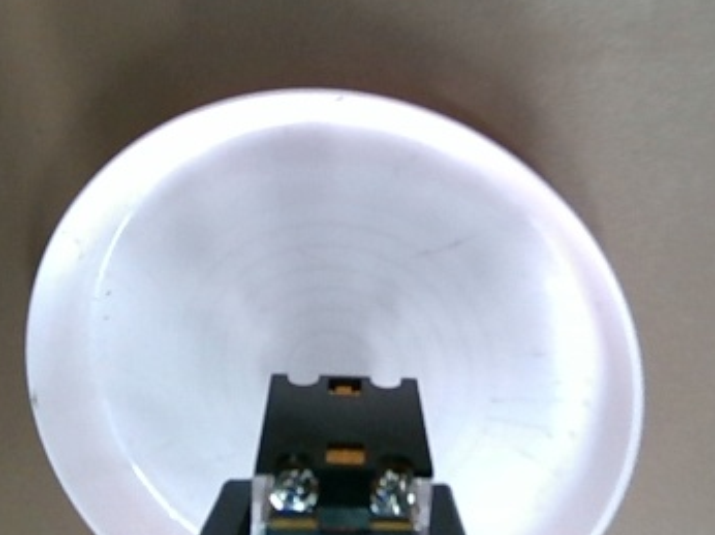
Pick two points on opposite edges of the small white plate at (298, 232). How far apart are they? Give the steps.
True size ≈ 18.2 cm
Edge pixels: (30, 318), (635, 344)
Size in the image = √((635 - 30)² + (344 - 318)²) = 606 px
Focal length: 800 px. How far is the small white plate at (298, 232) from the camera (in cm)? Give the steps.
Depth = focal length · true size / size in the image = 800 · 18.2 / 606 = 24.0 cm
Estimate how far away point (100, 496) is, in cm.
26.3
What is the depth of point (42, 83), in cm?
24.1
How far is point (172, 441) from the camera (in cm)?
26.7
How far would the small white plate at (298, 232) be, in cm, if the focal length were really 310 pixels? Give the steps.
Depth = focal length · true size / size in the image = 310 · 18.2 / 606 = 9.3 cm
